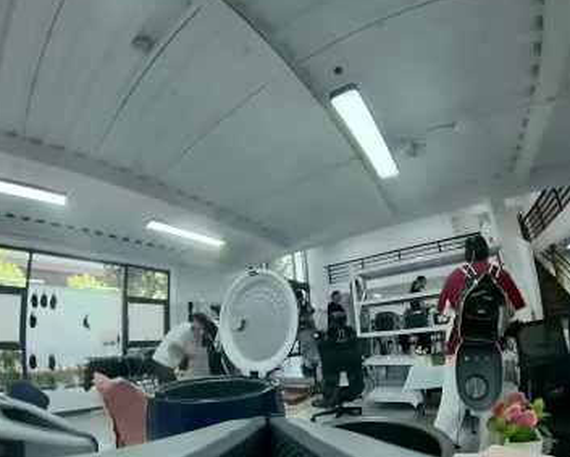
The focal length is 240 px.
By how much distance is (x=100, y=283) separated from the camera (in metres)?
3.581

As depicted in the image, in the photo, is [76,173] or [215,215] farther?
[215,215]

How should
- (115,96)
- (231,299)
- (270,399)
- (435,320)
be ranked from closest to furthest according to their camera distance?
1. (270,399)
2. (231,299)
3. (115,96)
4. (435,320)

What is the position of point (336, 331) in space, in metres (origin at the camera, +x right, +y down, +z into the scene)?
(0.559, 1.061, 2.374)

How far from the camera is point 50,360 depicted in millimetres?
2414

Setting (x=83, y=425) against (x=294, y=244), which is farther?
(x=294, y=244)

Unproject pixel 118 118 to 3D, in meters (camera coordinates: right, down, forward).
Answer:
(-1.378, -1.018, 1.859)

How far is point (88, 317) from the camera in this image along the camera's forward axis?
3.180 meters

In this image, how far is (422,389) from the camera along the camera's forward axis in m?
1.918

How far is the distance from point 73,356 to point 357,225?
201.94 inches

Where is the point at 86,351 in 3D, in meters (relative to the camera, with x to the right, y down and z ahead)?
(-3.282, 1.809, 2.916)

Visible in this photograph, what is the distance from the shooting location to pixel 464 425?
5.144 ft

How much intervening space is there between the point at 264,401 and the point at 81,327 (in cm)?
443.6

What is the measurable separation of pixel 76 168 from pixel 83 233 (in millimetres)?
1986

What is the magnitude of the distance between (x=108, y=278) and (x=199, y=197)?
2.429m

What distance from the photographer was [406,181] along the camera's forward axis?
318.2 centimetres

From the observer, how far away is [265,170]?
282.1 cm

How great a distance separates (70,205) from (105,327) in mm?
2131

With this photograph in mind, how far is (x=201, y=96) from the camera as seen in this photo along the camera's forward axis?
1869mm

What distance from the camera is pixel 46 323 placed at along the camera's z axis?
2.605 m

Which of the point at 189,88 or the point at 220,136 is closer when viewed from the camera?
the point at 189,88

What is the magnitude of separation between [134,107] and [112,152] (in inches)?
25.79

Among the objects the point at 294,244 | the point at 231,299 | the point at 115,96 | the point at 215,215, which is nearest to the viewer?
the point at 231,299
